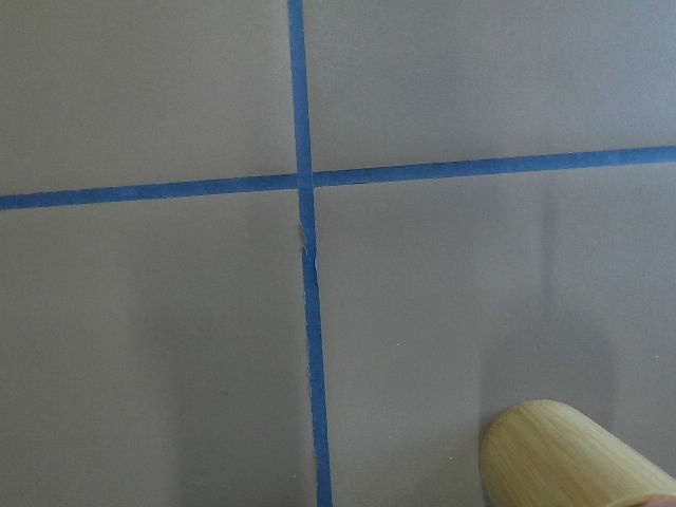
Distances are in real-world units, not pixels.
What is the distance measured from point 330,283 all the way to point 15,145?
9.28 inches

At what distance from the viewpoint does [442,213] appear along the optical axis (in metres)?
0.324

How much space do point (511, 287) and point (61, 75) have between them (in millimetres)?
336

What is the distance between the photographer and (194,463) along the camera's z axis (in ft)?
1.080

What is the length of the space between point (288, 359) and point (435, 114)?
19.1cm

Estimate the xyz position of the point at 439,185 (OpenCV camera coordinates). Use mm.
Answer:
(67, -44, 324)

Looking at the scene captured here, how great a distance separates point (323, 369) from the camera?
327 millimetres

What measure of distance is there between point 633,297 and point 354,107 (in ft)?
0.729

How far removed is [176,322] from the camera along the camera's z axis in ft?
1.082

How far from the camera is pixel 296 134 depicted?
0.328 m

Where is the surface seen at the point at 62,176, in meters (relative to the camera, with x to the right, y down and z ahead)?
(-0.188, -0.051, 0.332)

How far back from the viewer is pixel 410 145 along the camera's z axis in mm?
325

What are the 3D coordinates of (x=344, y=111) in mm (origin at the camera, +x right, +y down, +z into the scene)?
(4, -94, 327)

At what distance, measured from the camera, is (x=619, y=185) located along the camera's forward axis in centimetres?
32.0

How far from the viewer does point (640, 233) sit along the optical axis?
0.320 m

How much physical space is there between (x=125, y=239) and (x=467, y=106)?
0.246 m

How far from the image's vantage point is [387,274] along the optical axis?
325mm

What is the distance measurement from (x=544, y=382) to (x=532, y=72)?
0.205 m
